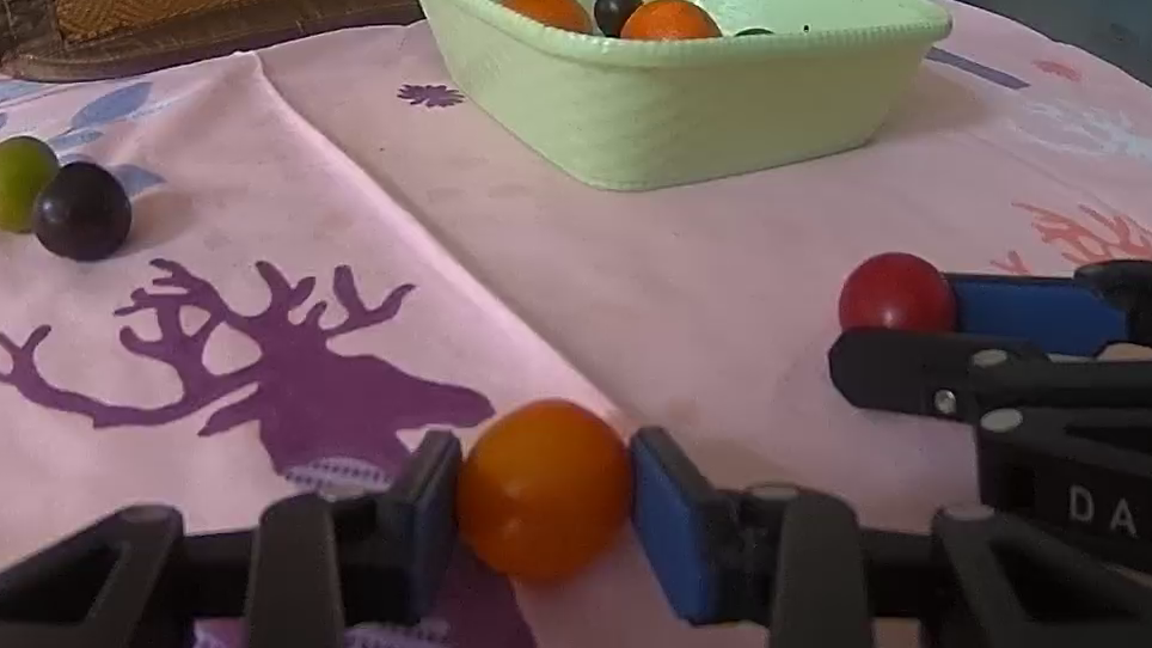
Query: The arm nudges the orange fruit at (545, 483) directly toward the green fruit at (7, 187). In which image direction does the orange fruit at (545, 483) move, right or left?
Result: Left
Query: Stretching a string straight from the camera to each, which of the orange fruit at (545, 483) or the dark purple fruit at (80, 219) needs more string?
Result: The dark purple fruit
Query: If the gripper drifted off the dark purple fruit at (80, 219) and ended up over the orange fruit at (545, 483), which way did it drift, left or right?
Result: Right
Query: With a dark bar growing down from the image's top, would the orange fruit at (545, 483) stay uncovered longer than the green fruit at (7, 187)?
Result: Yes
